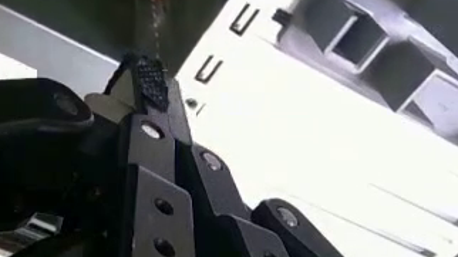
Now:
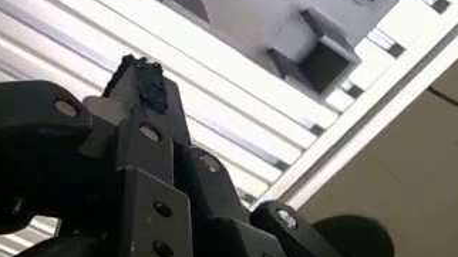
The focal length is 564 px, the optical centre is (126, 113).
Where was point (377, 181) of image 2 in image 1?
out of view
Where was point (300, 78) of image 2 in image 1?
out of view
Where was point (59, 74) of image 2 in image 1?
[272, 165]
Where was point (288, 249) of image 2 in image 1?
on the gripper
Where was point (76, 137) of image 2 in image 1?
on the gripper
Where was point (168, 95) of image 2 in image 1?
on the gripper
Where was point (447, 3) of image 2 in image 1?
out of view
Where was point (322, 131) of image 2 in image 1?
out of view
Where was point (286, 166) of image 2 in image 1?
out of view
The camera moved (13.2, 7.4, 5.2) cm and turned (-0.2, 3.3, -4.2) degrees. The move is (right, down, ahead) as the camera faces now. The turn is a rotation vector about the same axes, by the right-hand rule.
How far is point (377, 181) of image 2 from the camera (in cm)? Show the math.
In image 1: out of view, so can't triangulate
Estimated depth: about 147.9 cm
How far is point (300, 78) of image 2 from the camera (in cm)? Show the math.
In image 1: out of view, so can't triangulate
Estimated depth: about 35.8 cm
